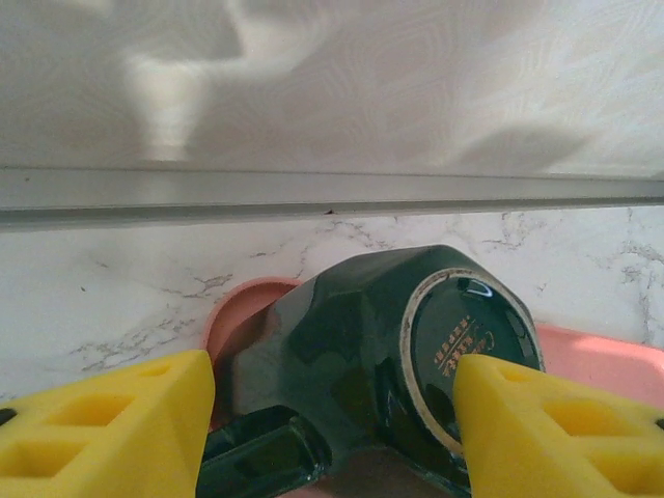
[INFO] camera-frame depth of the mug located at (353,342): 95 millimeters
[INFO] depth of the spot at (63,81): 147 millimeters
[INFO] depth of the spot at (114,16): 127 millimeters
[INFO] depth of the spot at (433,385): 91 millimeters
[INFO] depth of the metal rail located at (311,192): 252 millimeters
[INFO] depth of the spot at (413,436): 85 millimeters
